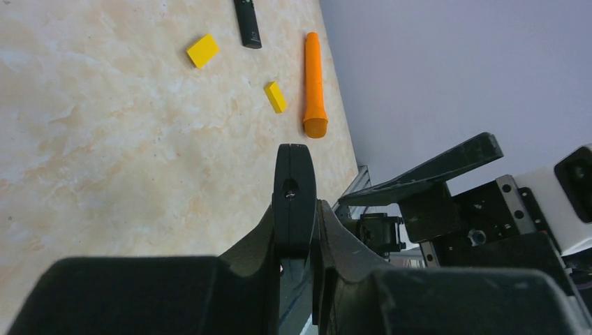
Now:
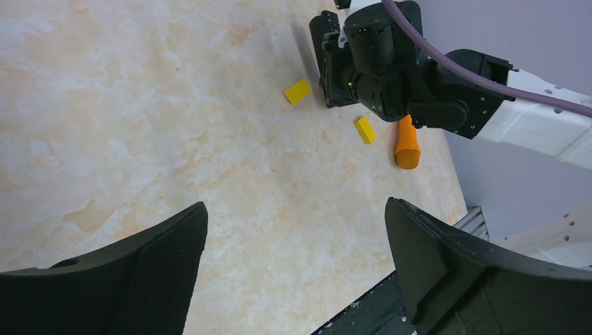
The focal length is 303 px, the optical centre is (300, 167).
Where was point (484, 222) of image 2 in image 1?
[369, 180]
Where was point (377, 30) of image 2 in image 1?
moved
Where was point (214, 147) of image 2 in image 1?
[94, 131]
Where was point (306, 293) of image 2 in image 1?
hidden
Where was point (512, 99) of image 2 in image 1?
moved
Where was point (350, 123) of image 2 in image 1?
[260, 90]
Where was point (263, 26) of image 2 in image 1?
out of view
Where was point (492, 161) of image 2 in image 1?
[379, 125]
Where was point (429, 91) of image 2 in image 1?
moved
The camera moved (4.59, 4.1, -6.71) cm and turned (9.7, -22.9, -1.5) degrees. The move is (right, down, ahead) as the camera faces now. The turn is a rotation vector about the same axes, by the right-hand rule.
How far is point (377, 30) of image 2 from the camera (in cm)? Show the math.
Match in image 1: it moved, so can't triangulate
Depth ≈ 28.4 cm
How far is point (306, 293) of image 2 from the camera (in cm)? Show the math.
Match in image 1: hidden, so can't triangulate
Depth ≈ 43.6 cm
